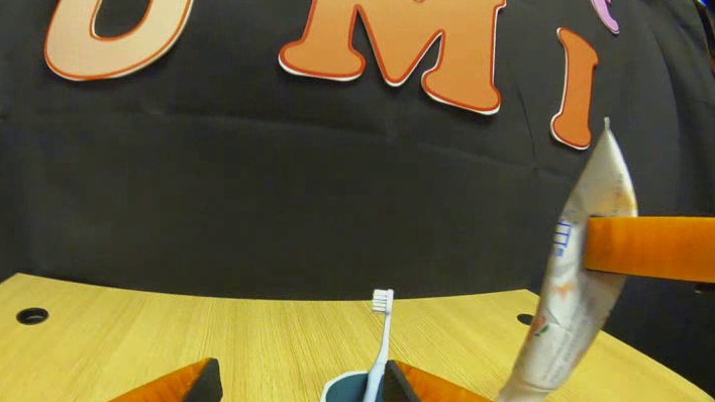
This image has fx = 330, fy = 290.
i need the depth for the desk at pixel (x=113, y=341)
11.7 in

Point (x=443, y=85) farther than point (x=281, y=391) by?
8.1 in

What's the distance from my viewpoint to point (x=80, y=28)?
11.4 in

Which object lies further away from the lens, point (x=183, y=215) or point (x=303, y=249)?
point (x=303, y=249)

